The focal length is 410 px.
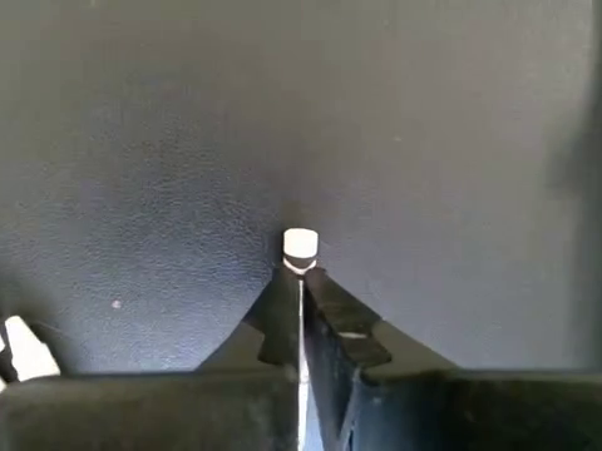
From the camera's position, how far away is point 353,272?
12.4 cm

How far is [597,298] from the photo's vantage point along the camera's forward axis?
163 millimetres

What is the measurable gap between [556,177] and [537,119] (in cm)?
2.2

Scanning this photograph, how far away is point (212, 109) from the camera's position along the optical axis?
0.319ft

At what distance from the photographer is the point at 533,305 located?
0.503 ft

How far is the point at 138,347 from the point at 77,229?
0.119 ft

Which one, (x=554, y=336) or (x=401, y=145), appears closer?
(x=401, y=145)

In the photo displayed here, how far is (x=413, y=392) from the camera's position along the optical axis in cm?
4.5

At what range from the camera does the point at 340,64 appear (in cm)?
10.5

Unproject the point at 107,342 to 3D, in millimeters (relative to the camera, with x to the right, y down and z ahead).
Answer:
(-52, 31, 104)

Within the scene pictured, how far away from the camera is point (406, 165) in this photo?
120 millimetres

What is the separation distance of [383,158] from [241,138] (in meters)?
0.041

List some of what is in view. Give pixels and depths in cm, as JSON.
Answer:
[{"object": "white crayon", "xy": [300, 246], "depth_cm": 11.0}]

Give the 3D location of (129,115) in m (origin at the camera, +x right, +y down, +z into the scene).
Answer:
(-0.040, -0.025, 0.091)

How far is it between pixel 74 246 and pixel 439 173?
0.334 feet

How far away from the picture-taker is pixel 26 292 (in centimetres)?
9.3

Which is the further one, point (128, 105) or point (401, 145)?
point (401, 145)

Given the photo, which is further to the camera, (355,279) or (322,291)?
(355,279)
